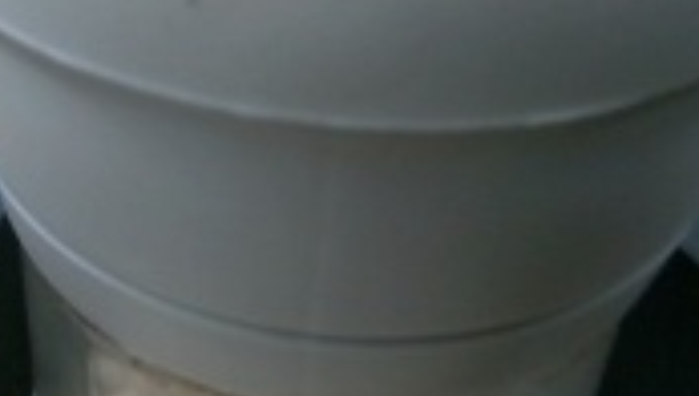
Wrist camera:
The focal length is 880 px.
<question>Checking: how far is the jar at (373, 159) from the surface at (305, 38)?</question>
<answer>I get 0.8 cm.</answer>
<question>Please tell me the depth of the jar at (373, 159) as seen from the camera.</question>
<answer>4.8 cm from the camera.</answer>
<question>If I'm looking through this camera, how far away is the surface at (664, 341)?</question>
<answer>Somewhere near 8.7 cm.</answer>
